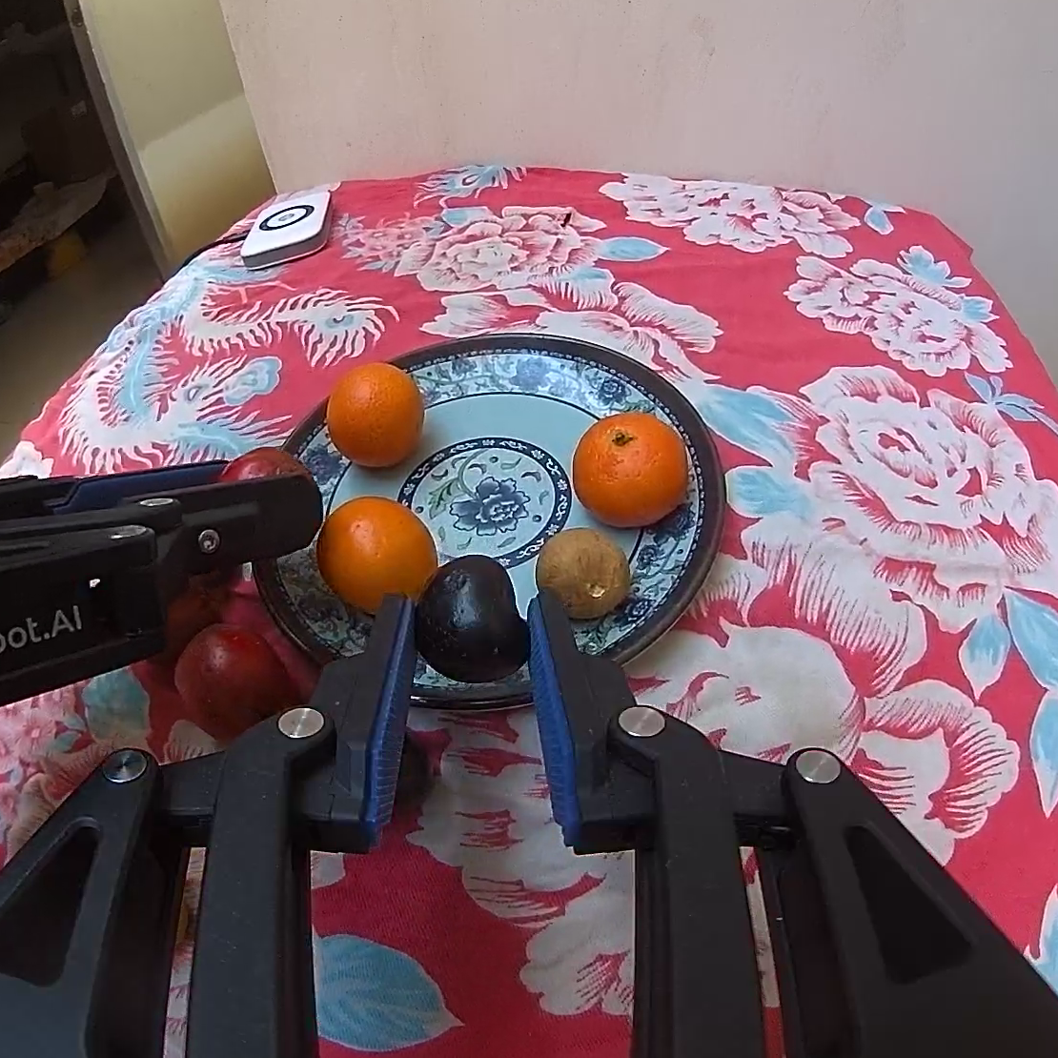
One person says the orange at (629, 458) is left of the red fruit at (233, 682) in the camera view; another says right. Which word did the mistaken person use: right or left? left
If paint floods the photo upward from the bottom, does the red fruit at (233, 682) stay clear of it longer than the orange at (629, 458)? no
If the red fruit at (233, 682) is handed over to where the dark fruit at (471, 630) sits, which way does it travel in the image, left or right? right
